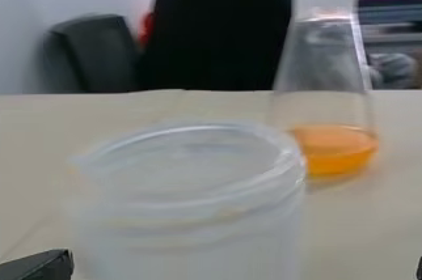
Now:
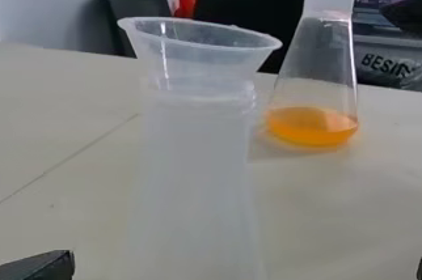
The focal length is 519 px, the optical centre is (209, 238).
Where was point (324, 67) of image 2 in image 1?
[328, 75]
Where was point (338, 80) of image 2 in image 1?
[348, 88]
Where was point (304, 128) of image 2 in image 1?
[314, 152]
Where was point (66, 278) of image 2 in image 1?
on the gripper
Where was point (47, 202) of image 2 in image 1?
out of view
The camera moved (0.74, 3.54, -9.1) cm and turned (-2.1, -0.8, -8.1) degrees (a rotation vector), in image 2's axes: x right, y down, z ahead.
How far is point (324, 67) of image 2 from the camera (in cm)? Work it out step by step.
Same point in image 1: (328, 75)
Lens distortion: small
With the camera's turn undone = (328, 75) rotated by (2.1, 0.8, 8.1) degrees = (361, 73)
Disparity in x = 361 - 324 = 37 px
Pixels from centre = 361 - 209 = 152 px
Depth = (focal length * move right - pixels from centre * move ahead) / disparity = (519 * 0.74 - 152 * (-9.1)) / 37 = (384.06 - (-1383.2)) / 37 = 1767.26 / 37 = 47.8 cm
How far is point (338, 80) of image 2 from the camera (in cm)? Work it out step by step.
Same point in image 1: (348, 88)
Lens distortion: small
With the camera's turn undone = (348, 88) rotated by (2.1, 0.8, 8.1) degrees = (379, 89)
Disparity in x = 379 - 338 = 41 px
Pixels from centre = 379 - 209 = 170 px
Depth = (focal length * move right - pixels from centre * move ahead) / disparity = (519 * 0.74 - 170 * (-9.1)) / 41 = (384.06 - (-1547)) / 41 = 1931.06 / 41 = 47.1 cm
